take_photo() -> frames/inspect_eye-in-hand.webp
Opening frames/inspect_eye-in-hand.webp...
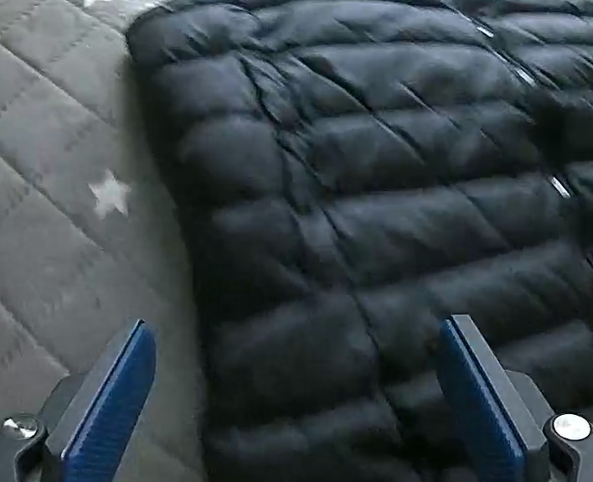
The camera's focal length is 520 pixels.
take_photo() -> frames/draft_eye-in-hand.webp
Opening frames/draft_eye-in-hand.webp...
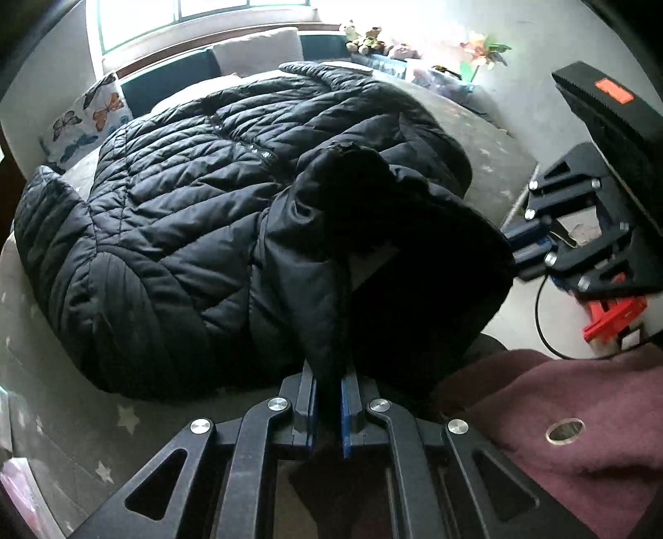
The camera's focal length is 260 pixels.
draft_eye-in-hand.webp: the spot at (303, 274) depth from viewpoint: 9 cm
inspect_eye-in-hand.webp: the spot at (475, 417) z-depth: 9 cm
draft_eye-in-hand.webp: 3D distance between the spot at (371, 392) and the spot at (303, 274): 5 cm
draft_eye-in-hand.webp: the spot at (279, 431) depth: 7 cm
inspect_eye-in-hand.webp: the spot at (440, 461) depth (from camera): 21 cm
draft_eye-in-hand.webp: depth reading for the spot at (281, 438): 6 cm
